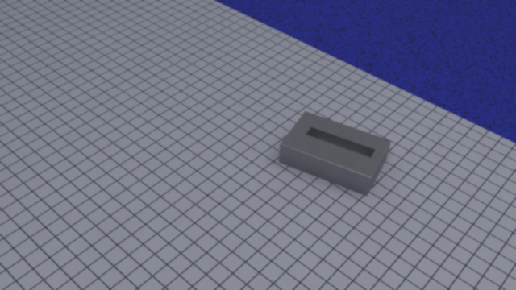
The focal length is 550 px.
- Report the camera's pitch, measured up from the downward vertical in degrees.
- Approximately 47°
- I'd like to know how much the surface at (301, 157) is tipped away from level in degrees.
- Approximately 89°
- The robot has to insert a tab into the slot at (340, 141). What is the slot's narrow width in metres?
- Approximately 0.015 m
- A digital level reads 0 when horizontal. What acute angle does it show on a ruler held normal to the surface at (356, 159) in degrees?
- Approximately 90°
